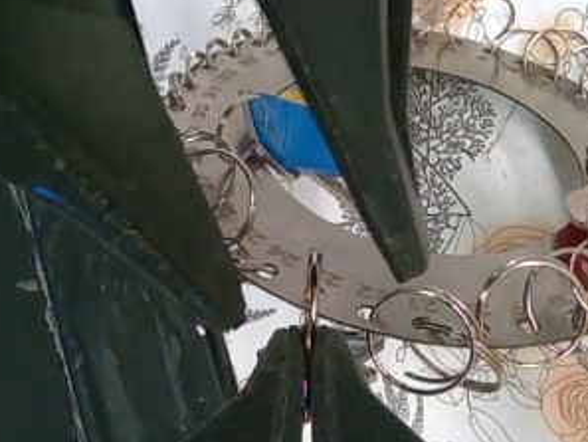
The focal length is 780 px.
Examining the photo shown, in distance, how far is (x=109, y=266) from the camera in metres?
0.308

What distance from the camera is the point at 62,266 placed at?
315mm

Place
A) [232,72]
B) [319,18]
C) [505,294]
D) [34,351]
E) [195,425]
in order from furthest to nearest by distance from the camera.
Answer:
[34,351] > [195,425] > [232,72] > [505,294] > [319,18]

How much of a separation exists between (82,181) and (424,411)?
0.174 m

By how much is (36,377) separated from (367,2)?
261 mm

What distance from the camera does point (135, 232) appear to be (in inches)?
4.88

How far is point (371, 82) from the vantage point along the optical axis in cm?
10.6

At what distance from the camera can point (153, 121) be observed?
0.462 feet

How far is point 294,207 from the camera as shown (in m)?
0.175

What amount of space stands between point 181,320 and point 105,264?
0.131ft

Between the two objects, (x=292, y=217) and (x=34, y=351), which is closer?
(x=292, y=217)

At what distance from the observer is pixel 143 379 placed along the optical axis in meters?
0.298

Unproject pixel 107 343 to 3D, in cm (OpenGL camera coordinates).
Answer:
(-7.3, -4.8, -30.5)

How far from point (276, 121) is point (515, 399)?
4.75 inches

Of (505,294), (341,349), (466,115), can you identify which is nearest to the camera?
(341,349)

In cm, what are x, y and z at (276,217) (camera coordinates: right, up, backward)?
(-0.4, 0.1, -17.3)

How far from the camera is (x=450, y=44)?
235 mm

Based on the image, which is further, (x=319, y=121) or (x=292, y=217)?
(x=292, y=217)

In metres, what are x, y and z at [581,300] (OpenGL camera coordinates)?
(0.058, -0.016, -0.156)

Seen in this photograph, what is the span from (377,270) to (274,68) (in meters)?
0.076

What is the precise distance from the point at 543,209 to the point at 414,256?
0.419 ft

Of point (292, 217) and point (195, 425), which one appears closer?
point (292, 217)

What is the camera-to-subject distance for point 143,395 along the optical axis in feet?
0.977
